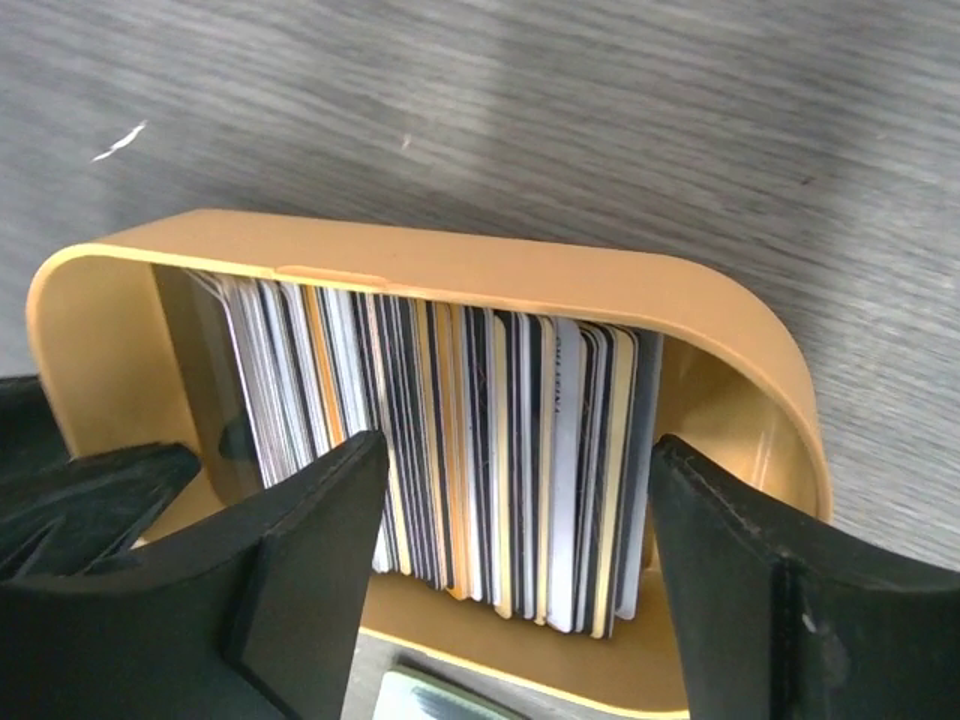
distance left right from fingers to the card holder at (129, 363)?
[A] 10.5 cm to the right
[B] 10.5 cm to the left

B

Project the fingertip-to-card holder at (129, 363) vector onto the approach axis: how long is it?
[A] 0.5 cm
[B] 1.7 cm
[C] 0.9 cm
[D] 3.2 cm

D

